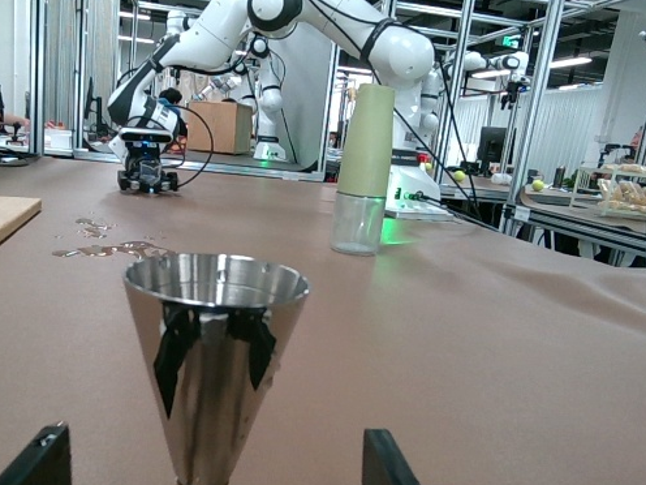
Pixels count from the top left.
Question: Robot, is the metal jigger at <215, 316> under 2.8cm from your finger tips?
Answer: No

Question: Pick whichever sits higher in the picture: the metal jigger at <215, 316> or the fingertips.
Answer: The metal jigger at <215, 316>

